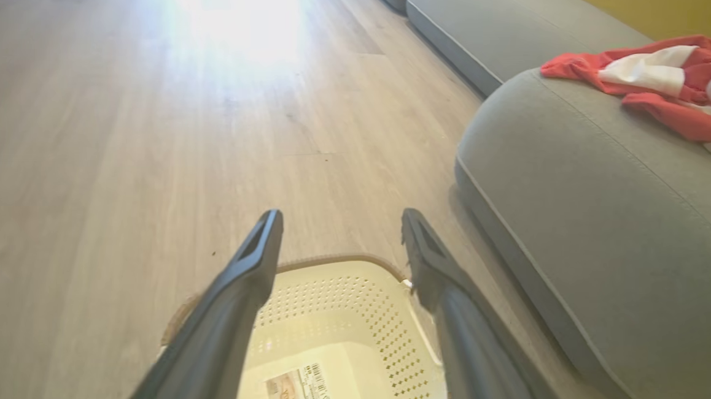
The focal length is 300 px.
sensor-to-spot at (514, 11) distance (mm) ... 983
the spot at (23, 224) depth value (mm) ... 488
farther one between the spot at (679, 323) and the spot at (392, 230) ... spot at (392, 230)
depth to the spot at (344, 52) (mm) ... 1197
